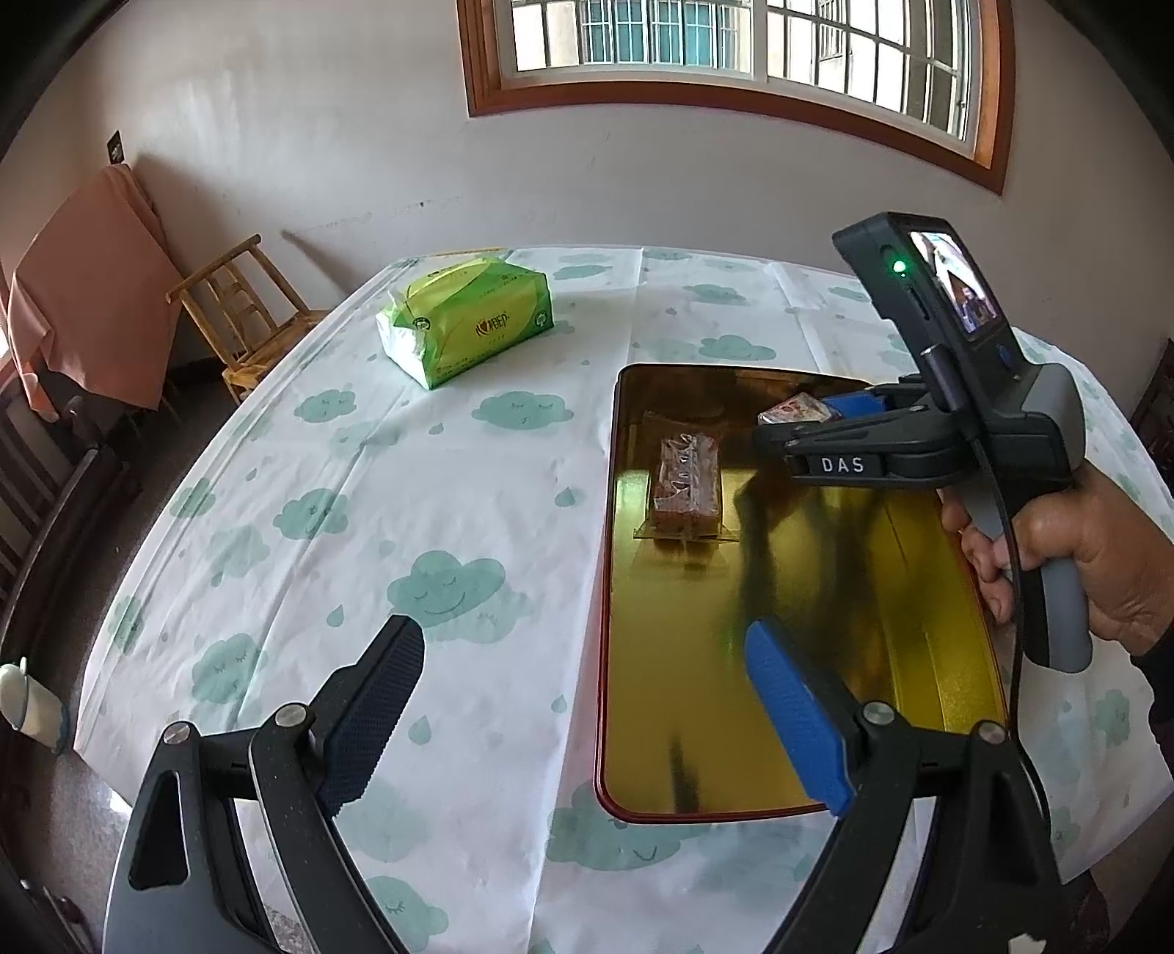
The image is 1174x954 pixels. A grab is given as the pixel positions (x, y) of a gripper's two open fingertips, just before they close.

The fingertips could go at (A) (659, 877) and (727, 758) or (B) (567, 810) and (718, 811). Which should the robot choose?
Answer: A

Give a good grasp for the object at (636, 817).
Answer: [[615, 848], [679, 779]]

